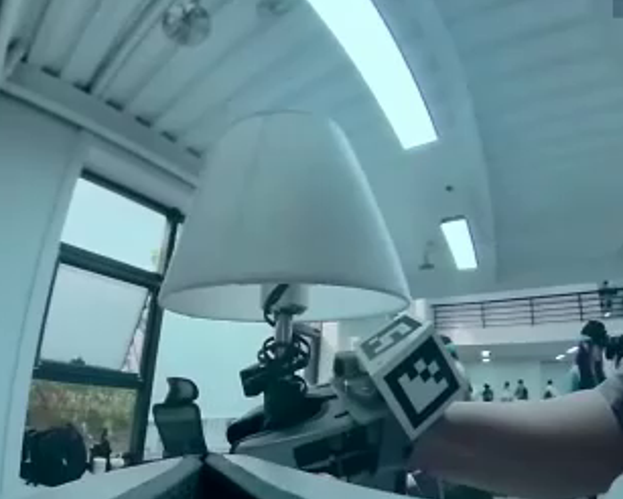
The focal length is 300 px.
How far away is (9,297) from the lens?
1.08 meters

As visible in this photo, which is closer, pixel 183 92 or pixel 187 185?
pixel 183 92

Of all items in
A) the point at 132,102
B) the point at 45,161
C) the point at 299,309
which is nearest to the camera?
the point at 299,309

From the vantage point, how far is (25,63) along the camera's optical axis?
1278 millimetres

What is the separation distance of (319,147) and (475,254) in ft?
11.33

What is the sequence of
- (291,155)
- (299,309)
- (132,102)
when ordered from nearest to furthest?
(291,155), (299,309), (132,102)

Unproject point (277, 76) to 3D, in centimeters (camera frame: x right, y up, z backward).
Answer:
(-15.0, 105.5, -182.2)

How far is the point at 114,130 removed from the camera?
5.850ft

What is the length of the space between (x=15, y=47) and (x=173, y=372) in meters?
2.64

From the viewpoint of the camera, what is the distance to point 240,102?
198.5 cm

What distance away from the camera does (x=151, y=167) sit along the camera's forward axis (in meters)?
2.12

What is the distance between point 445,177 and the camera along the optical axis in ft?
8.87

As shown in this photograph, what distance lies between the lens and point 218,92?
188.7cm

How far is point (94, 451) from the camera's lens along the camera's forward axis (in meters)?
1.40

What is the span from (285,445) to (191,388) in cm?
199.5

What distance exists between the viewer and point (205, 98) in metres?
1.91

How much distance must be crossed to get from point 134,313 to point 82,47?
1.91 meters

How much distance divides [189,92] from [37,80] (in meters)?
1.00

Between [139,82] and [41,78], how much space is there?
0.64 meters

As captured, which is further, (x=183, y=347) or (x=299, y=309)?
(x=183, y=347)

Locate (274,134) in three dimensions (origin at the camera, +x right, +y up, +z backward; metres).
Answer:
(-0.024, 0.088, -0.235)

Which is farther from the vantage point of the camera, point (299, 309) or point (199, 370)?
point (199, 370)

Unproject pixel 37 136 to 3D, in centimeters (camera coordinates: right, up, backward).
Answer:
(-160.6, 81.3, -139.3)
